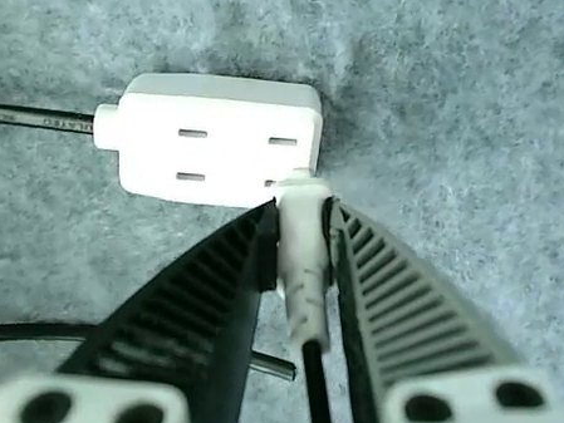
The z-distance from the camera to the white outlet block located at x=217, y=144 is 142 mm.
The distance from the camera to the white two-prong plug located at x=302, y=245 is 127 mm.
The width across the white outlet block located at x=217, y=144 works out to 34 mm.
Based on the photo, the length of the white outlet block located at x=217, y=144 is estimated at 60 mm.
